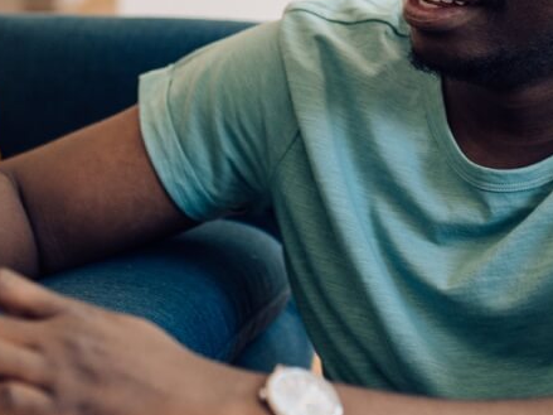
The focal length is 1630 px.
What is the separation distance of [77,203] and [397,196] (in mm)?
277

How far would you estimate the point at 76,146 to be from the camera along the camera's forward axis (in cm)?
139

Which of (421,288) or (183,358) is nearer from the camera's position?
(183,358)

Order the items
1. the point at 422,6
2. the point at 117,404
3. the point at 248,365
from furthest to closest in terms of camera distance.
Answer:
1. the point at 248,365
2. the point at 422,6
3. the point at 117,404

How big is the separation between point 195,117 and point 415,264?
0.24 metres

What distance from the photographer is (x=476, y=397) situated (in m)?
1.25

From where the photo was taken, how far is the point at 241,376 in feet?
2.98

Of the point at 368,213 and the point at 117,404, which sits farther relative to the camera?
the point at 368,213

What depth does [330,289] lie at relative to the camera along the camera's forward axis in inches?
51.5

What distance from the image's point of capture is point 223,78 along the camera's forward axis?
138cm

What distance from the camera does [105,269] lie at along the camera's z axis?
4.55ft

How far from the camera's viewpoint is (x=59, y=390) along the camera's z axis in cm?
85

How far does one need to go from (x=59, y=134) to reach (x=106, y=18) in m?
0.14

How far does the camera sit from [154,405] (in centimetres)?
87

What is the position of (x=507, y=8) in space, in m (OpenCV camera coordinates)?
(0.17, -0.15, 1.25)

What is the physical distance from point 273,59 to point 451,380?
1.01ft

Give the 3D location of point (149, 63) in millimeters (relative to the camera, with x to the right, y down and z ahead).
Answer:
(-132, -149, 1684)

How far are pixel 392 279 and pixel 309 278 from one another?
0.09 m

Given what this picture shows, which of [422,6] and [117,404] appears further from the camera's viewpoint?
[422,6]

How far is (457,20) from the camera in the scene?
1236mm

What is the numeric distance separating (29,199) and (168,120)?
137 mm

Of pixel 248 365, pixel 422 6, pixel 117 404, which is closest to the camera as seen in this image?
pixel 117 404

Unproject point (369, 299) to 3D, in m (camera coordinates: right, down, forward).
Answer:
(0.07, 0.07, 1.27)
